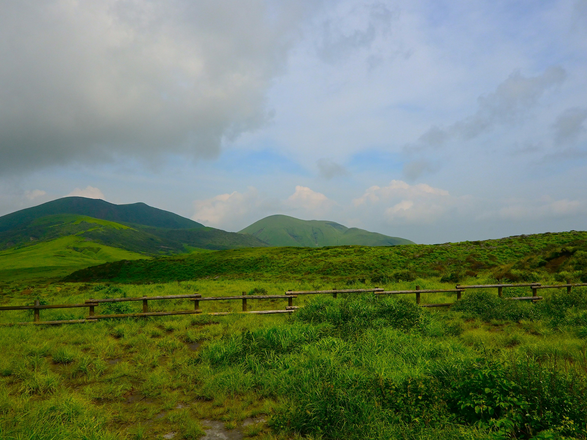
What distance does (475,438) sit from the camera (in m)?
4.91

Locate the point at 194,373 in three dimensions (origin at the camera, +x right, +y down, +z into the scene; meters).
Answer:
(-2.64, 4.10, 8.22)

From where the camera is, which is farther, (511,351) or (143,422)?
(511,351)

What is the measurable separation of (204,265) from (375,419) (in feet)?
159

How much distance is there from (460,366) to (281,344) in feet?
15.4

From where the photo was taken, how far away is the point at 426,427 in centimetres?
553

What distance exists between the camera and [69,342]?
10.4m

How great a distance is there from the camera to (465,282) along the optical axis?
23.9m

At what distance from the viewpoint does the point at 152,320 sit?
13.3 meters

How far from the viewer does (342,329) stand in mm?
11032

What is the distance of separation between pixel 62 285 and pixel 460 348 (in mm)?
43963

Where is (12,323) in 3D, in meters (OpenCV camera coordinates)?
(-11.35, 4.21, 12.20)

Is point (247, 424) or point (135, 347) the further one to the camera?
point (135, 347)

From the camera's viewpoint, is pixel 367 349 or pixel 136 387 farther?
pixel 367 349

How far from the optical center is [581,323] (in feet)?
36.6

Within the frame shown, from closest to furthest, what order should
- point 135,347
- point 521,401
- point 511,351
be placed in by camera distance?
point 521,401, point 511,351, point 135,347

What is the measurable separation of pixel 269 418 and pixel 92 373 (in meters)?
5.29

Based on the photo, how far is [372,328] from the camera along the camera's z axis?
441 inches

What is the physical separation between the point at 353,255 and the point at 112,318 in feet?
128

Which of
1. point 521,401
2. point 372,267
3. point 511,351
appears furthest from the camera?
point 372,267

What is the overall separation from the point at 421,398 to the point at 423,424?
57 centimetres

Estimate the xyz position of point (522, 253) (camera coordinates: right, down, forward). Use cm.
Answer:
(2876, 430, 4082)

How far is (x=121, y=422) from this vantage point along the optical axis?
6.11 meters
